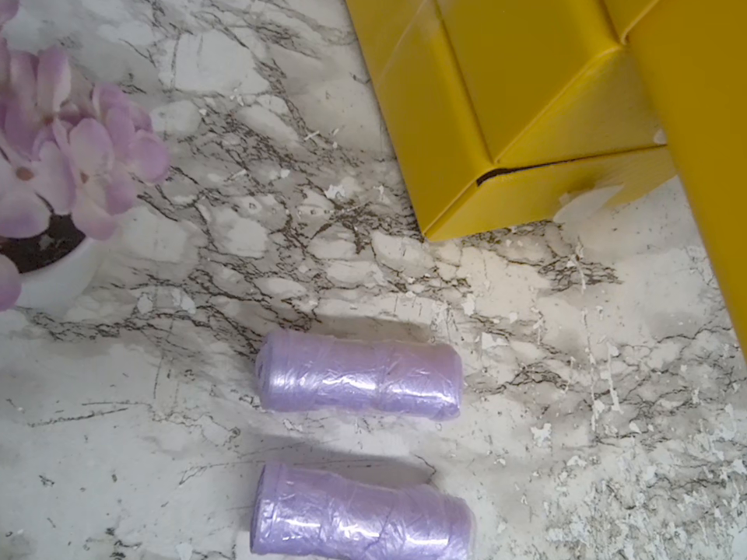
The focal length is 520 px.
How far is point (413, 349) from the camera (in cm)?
26.0
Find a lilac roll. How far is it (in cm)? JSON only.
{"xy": [333, 516], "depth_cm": 22.6}
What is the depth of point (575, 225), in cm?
35.5
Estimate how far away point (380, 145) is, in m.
0.32
